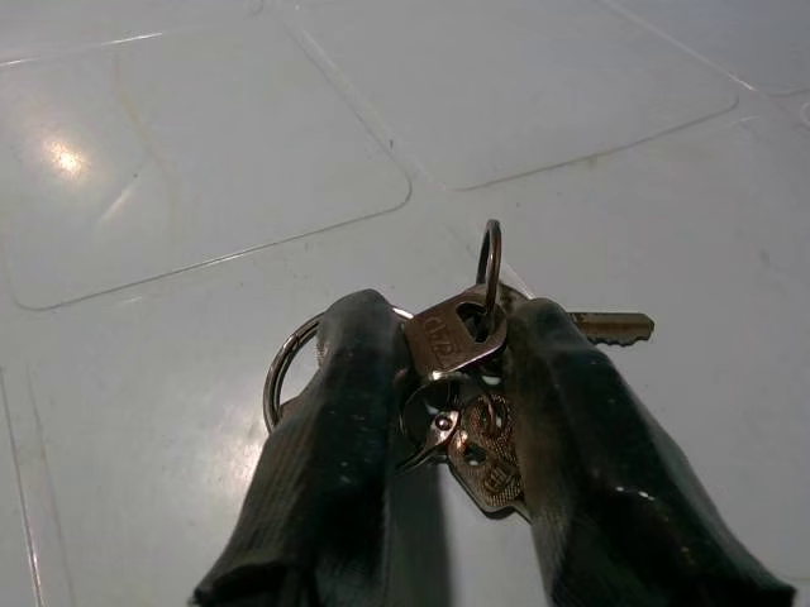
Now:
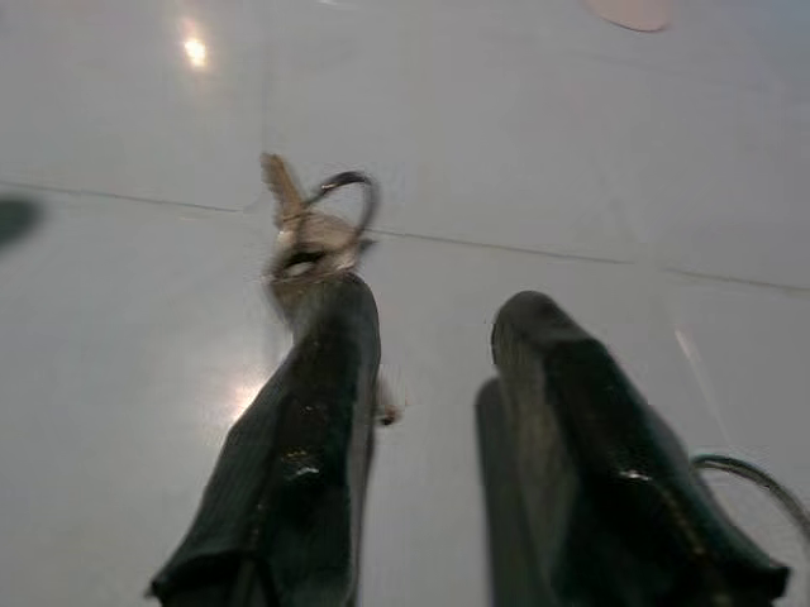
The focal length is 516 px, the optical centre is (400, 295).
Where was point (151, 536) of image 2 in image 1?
out of view
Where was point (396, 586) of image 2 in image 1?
out of view
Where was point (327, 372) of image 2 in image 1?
on the gripper
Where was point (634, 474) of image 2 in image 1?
on the gripper
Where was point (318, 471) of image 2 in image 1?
on the gripper
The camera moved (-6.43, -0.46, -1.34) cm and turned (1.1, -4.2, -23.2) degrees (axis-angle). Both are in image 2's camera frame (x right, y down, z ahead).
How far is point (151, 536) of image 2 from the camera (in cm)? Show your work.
In image 1: out of view, so can't triangulate
Depth ≈ 8.2 cm
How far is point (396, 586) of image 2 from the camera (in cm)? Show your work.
In image 1: out of view, so can't triangulate
Depth ≈ 8.3 cm
